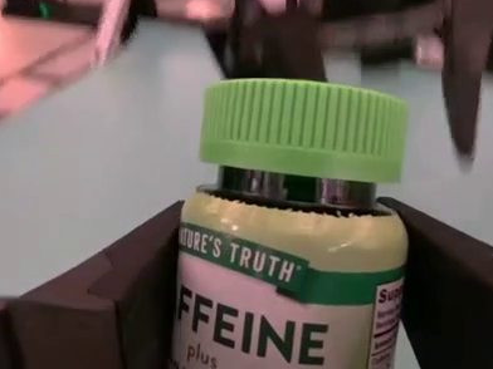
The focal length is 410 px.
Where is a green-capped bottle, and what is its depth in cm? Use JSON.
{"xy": [302, 245], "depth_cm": 6.8}
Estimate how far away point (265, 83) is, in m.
0.077
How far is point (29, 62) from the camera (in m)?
2.444
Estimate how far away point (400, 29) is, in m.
0.211
